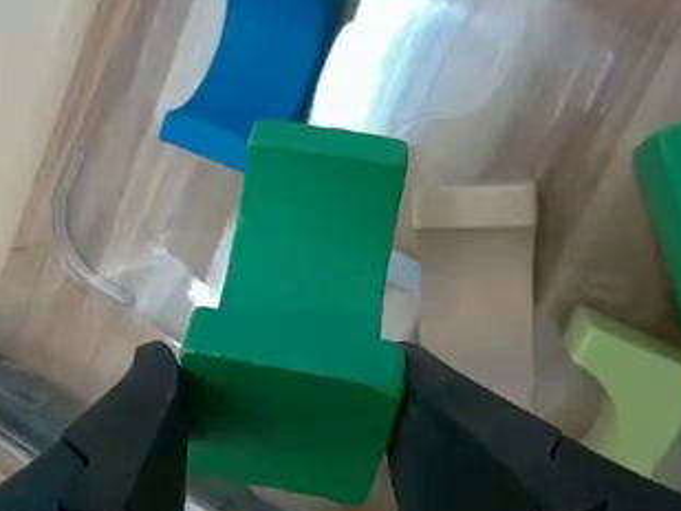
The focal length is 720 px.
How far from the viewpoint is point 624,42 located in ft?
0.68

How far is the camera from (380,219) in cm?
10.5

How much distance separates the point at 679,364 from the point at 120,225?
0.17 meters

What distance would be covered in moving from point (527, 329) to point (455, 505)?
0.12 metres

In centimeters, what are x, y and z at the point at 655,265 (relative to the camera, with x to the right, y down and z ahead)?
(8.4, 0.3, 21.2)

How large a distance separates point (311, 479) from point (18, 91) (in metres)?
0.20

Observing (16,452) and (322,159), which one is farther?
(16,452)

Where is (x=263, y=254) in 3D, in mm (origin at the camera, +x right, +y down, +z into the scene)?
(-11, 0, 103)

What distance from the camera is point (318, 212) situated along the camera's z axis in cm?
10.5

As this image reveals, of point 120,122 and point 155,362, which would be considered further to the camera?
point 120,122

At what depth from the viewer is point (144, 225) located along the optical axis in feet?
0.77

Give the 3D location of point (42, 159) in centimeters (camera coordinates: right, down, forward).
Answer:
(-10.5, -3.4, 23.8)

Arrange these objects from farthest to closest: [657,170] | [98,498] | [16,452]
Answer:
[16,452] → [657,170] → [98,498]

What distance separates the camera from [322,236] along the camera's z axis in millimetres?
104

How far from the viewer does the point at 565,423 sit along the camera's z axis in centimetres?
22.0

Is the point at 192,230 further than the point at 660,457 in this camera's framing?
Yes

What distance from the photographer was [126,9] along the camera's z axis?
226 millimetres

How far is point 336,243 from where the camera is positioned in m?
0.10

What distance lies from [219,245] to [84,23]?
0.288 feet

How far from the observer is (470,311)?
201 millimetres

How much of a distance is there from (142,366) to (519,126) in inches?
5.89

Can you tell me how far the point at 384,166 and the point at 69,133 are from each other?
6.49 inches

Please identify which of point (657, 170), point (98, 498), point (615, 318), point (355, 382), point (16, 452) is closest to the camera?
point (98, 498)
